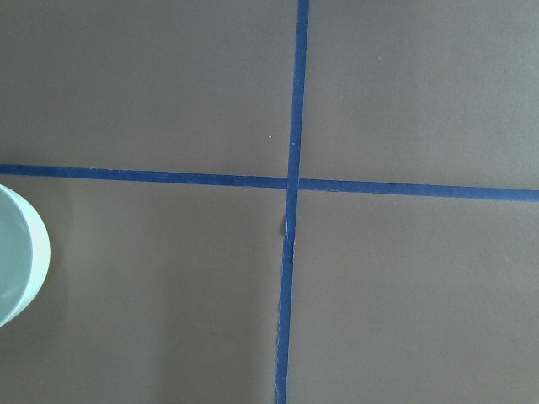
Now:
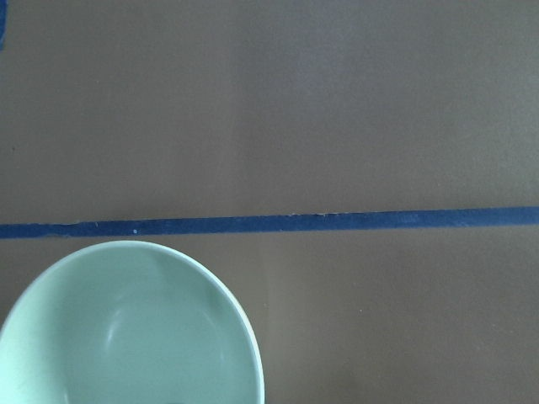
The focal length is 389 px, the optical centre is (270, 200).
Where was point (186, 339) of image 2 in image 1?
[16, 240]
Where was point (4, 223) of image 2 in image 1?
out of view
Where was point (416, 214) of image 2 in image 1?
[166, 174]
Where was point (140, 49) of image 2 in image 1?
[4, 46]
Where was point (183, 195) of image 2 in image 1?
[25, 150]
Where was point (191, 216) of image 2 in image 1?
[29, 164]
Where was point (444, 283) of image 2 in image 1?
[177, 217]
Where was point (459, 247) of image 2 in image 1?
[188, 196]
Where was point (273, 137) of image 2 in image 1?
[86, 117]
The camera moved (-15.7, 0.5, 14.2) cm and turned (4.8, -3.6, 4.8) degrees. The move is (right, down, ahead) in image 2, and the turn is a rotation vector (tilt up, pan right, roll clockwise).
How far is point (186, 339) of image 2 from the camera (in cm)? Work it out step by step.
In image 1: (16, 240)
Lens distortion: small
Corrected for the turn = (16, 240) rotated by (-4.8, 3.6, -4.8) degrees = (52, 291)
Disparity in x = 52 - 186 = -134 px
Pixels from centre = 52 - 270 = -218 px
Depth = (focal length * move right - pixels from centre * move ahead) / disparity = (389 * (-15.7) - (-218) * 14.2) / (-134) = (-6107.3 - (-3095.6)) / (-134) = -3011.7 / (-134) = 22.5 cm
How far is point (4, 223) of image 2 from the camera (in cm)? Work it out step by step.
In image 1: out of view, so can't triangulate
Depth by eye ≈ 26.1 cm
